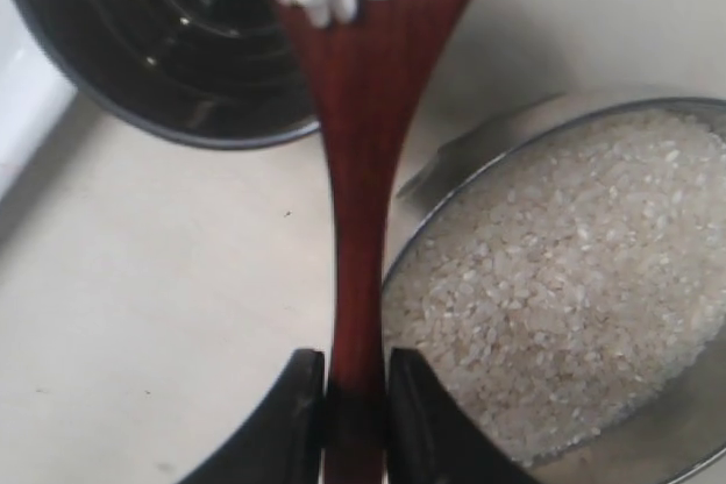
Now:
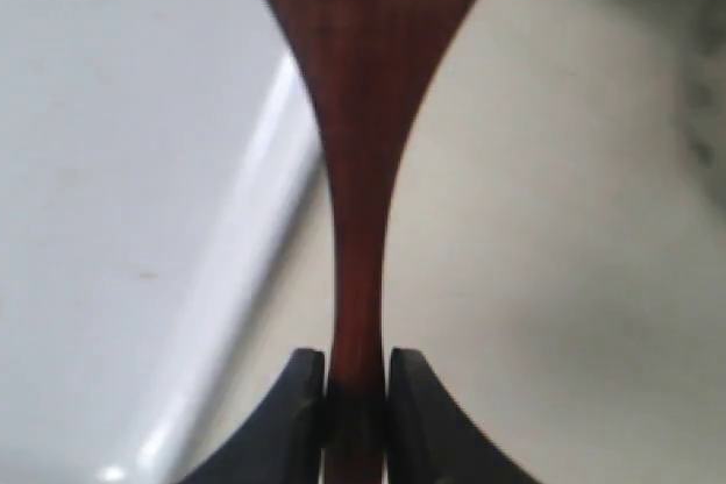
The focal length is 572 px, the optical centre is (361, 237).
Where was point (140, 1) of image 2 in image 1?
out of view
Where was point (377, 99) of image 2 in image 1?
moved
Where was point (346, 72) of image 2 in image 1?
moved
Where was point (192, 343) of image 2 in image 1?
out of view
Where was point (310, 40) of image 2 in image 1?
moved
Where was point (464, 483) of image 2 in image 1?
on the gripper
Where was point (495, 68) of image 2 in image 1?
[185, 170]
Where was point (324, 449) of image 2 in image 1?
on the gripper
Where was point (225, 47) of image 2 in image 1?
out of view
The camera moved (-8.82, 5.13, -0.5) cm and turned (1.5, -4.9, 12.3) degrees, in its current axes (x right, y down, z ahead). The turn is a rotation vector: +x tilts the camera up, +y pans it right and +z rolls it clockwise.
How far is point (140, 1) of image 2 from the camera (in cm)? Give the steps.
Same point in image 1: out of view, so can't triangulate
Depth ~ 16.6 cm
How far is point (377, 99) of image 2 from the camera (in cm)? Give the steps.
Same point in image 1: it moved, so can't triangulate
Depth ~ 7.9 cm
